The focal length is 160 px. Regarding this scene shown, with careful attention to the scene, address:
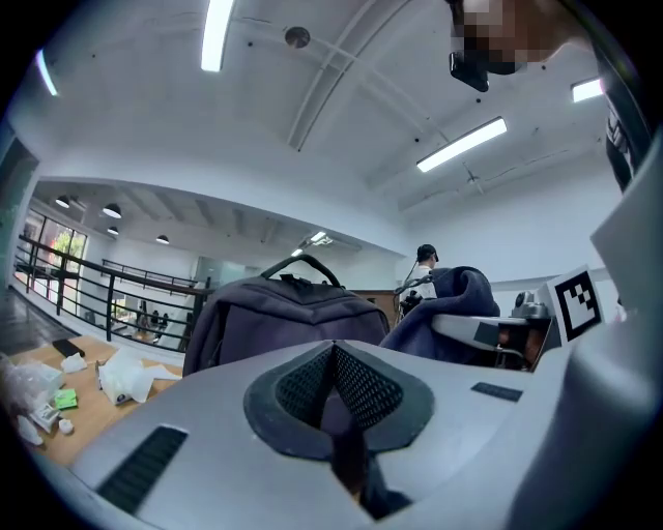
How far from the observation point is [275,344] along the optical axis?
18.1 centimetres

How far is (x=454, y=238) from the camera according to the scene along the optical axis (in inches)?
100.26

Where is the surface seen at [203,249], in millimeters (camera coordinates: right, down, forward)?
(-4734, -510, 4793)

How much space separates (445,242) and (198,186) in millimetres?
4202

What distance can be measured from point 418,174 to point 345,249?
132.63 inches

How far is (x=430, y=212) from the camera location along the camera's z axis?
3.036 metres

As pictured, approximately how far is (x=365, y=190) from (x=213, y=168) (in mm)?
2624

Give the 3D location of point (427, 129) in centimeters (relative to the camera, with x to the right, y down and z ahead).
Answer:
(133.8, -189.7, 159.9)

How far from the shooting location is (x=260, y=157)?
2.010 metres

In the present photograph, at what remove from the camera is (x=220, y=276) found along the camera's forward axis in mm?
5098

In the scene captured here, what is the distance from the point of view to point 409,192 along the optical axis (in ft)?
9.626

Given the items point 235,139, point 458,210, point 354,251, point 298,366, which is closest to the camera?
point 298,366

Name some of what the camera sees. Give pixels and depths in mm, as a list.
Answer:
- backpack (286, 321): 219 mm
- cloth (456, 305): 136 mm

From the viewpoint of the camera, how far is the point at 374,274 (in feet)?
13.830

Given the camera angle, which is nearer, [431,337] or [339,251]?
[431,337]

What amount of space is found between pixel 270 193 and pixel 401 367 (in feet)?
7.984

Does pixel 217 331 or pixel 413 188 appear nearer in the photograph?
pixel 217 331

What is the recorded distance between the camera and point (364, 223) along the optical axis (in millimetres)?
2796
